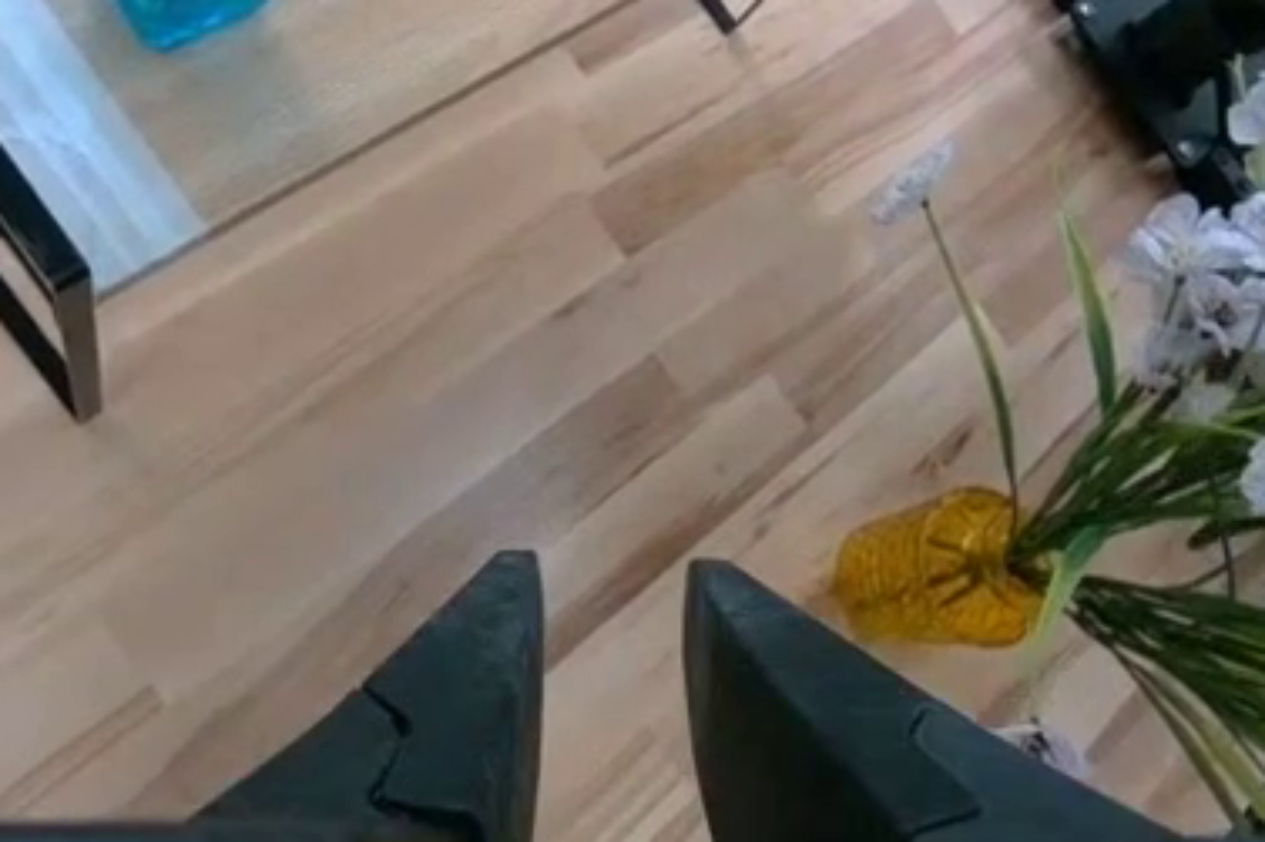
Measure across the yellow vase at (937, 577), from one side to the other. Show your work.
Real span ≈ 6.8 cm
Edge pixels: (937, 501), (937, 642)
Span in pixels = 642 - 501 = 141 px
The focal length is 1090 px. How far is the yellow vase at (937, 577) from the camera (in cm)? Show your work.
Depth = focal length * real span / span in pixels = 1090 * 6.8 / 141 = 52.6 cm
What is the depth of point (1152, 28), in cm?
66.4
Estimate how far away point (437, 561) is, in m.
0.482
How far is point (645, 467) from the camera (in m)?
0.526
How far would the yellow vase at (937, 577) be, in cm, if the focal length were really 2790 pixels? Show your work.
Depth = focal length * real span / span in pixels = 2790 * 6.8 / 141 = 134.6 cm
